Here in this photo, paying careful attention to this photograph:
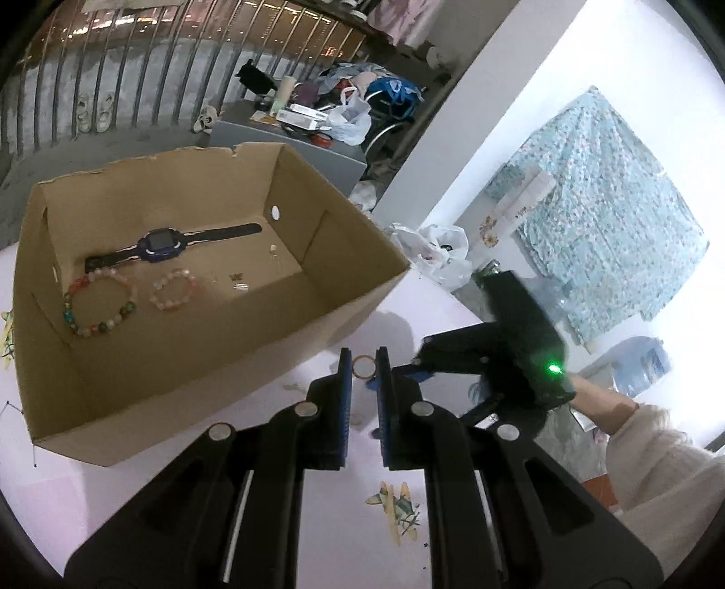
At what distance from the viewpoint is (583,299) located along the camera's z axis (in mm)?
1285

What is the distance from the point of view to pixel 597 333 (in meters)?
1.251

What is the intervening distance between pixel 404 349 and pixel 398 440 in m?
0.260

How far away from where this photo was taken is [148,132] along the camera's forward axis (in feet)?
3.455

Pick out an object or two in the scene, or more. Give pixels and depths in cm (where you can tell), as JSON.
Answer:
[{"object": "open brown cardboard box", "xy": [317, 313]}, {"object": "metal railing", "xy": [136, 68]}, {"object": "thin gold ring", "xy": [364, 367]}, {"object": "blue-faced watch", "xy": [161, 243], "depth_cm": 24.3}]

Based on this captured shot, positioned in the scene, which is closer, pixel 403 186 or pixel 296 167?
pixel 296 167

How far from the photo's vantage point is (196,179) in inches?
9.74

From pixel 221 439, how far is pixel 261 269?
0.264 meters

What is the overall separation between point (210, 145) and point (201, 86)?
107.8 centimetres

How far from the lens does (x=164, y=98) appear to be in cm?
103.8

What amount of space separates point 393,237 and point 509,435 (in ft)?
3.987

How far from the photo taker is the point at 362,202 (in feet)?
4.720

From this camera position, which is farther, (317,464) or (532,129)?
(532,129)

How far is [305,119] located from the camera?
797 mm

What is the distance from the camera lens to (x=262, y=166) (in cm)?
29.8

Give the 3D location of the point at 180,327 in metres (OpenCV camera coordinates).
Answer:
(-0.168, 0.035, 0.214)

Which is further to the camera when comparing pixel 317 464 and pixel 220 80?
pixel 220 80

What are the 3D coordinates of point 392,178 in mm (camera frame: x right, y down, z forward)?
(158, -627, 1489)
